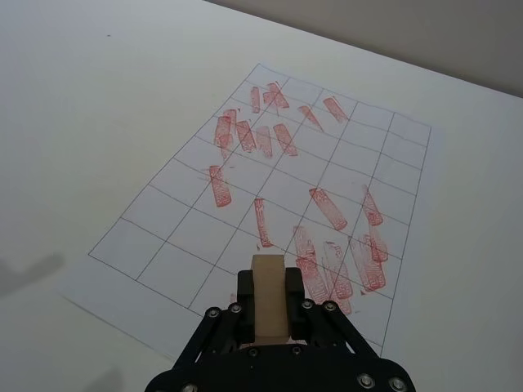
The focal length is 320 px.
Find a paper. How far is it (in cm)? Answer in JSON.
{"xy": [302, 171], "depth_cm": 27.7}
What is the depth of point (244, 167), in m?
0.276
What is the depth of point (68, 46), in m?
0.347
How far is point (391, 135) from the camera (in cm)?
30.9
